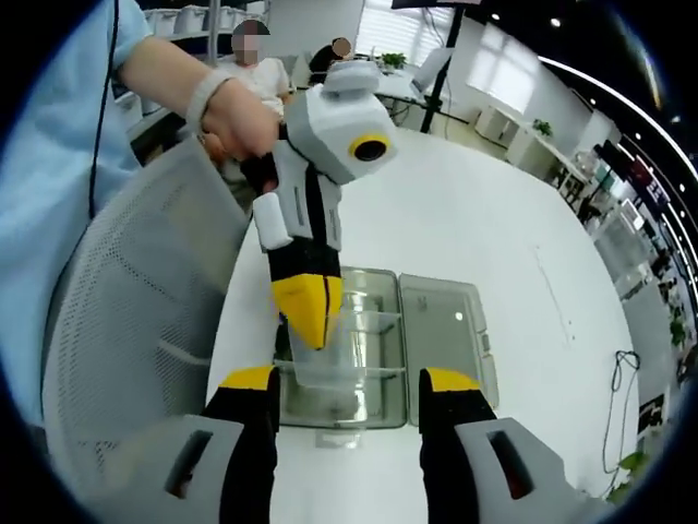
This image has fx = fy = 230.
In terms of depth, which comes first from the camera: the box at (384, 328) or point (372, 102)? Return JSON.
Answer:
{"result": "point (372, 102)"}
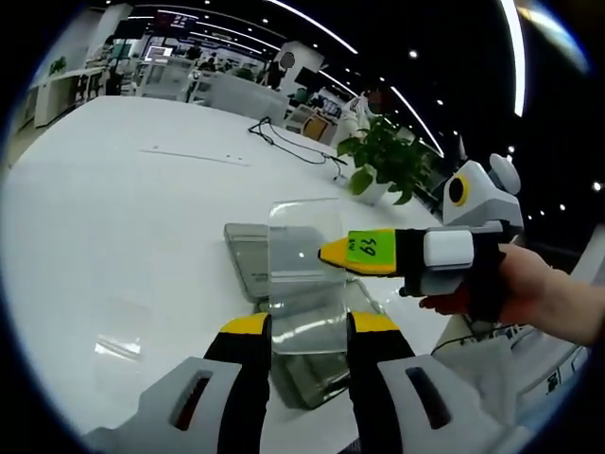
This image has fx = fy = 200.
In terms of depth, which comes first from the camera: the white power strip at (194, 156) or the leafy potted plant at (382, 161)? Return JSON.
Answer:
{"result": "white power strip"}
